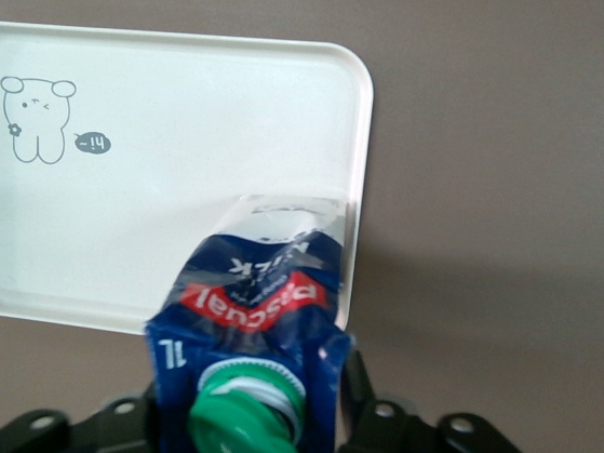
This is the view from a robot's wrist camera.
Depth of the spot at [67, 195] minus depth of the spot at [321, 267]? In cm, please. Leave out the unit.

16.8

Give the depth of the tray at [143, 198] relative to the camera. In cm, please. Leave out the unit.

30.9

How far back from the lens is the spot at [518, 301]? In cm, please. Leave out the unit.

29.8

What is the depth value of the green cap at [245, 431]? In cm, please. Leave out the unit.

10.8

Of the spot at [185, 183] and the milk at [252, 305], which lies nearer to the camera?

milk at [252, 305]

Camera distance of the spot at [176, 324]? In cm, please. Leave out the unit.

12.0

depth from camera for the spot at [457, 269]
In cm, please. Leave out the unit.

29.9

